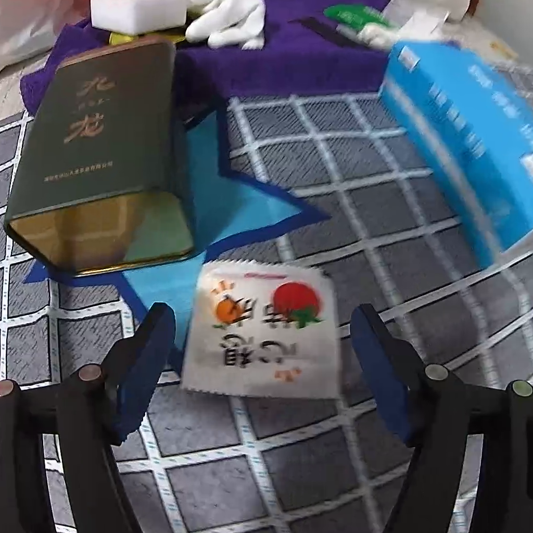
If the photo is cropped starting at the lower edge, would the blue tissue pack be removed before the white snack packet at x=263, y=328? No.
If a wiper moved rightward across the whole photo, which would it pass later, the white snack packet at x=263, y=328 or the blue tissue pack? The blue tissue pack.
If the arm picks up objects in order from the left of the image to the right, which does it grab first, the blue tissue pack or the white snack packet at x=263, y=328? The white snack packet.
